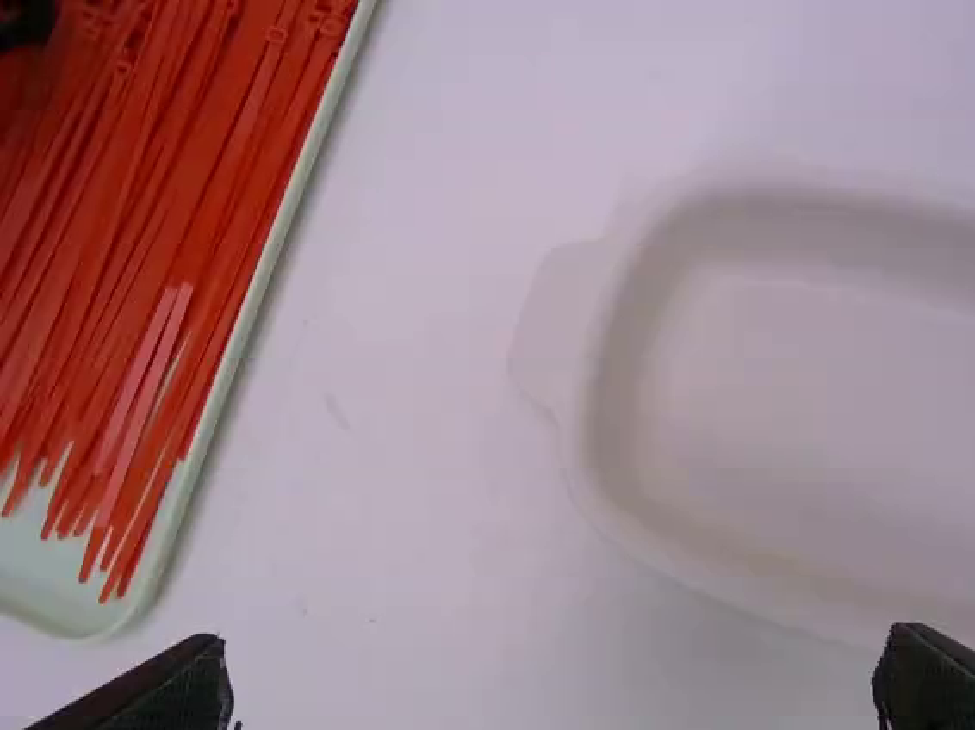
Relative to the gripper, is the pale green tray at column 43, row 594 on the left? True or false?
true

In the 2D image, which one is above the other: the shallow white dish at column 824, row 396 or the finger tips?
the shallow white dish at column 824, row 396

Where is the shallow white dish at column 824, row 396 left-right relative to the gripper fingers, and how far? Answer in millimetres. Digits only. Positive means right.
98

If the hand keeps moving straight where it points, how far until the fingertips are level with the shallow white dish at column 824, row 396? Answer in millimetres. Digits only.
156

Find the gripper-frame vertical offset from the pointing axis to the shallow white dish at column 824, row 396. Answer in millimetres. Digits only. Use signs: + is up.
-27

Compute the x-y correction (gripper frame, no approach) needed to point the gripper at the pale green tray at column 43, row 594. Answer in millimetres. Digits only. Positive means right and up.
[-224, -123]

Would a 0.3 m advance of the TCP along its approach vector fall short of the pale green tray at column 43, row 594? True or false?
false

